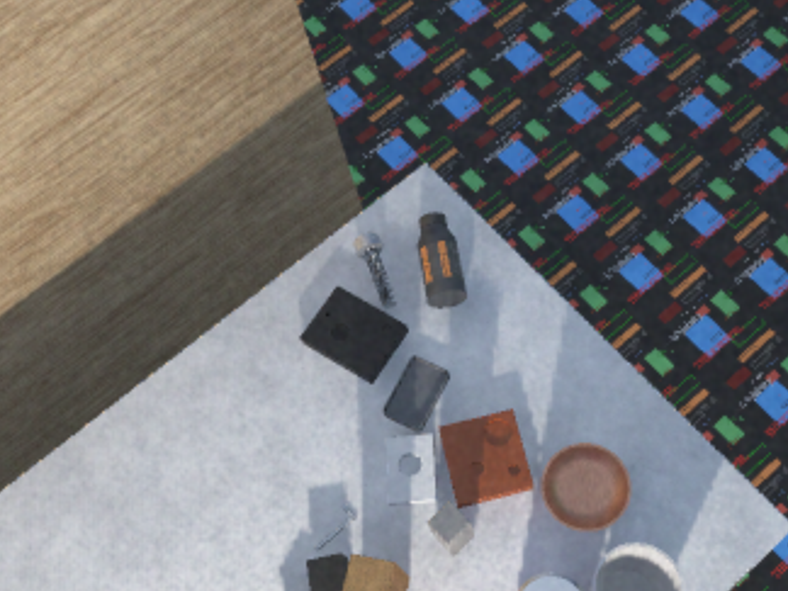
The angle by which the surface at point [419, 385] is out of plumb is 90°.
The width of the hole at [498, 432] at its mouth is 1 inch.
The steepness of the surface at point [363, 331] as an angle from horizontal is 0°.
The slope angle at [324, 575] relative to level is 0°.
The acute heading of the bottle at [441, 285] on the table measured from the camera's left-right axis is 82°.
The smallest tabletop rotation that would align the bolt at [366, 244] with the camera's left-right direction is 71°.
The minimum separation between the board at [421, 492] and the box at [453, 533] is 1 inch.
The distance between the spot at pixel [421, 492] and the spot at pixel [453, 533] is 4 inches.
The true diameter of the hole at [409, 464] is 1 inch.
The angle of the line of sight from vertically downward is 25°.
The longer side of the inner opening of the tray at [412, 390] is 3 inches.
